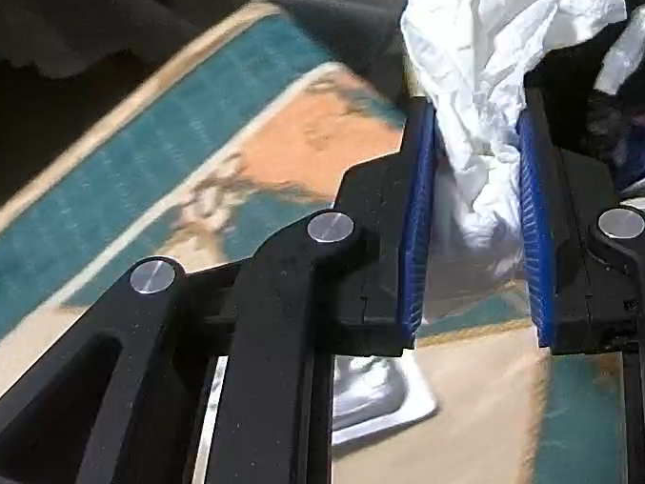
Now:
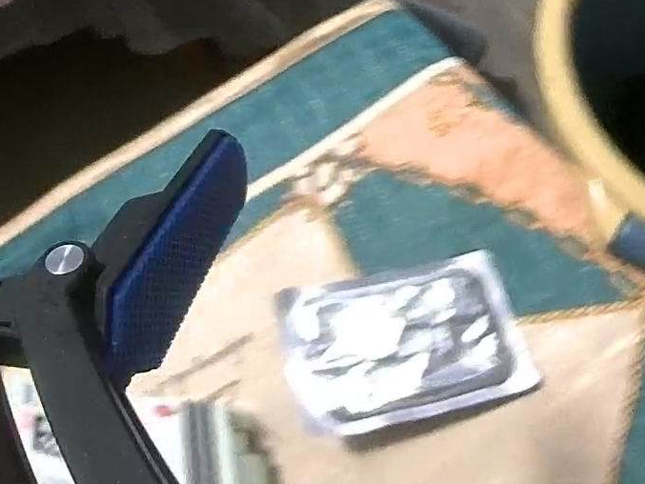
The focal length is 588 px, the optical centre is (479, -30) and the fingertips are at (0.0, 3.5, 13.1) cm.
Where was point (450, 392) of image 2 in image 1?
[344, 421]
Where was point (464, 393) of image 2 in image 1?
[358, 423]
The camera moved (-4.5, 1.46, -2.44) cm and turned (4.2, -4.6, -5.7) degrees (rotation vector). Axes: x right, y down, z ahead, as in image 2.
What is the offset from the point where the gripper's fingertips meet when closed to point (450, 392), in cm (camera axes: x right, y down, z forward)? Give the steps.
Same point in image 1: (344, 421)
Lens distortion: too large to triangulate
Depth by eye ≈ 18.8 cm
Right of the camera ≈ -1.2 cm
Down from the camera ≈ 16.6 cm
Offset = (right, down, depth) - fingertips = (-1.2, 16.6, 18.8) - (0.0, 3.5, 13.1) = (-1.2, 13.1, 5.7) cm
Between the fingers? no
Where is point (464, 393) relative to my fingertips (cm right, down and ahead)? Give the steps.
Same point in image 1: (358, 423)
Lens distortion: too large to triangulate
Depth by eye ≈ 18.9 cm
Right of the camera ≈ -0.6 cm
Down from the camera ≈ 16.8 cm
Offset = (right, down, depth) - fingertips = (-0.6, 16.8, 18.9) - (0.0, 3.5, 13.1) = (-0.6, 13.3, 5.8) cm
Between the fingers? no
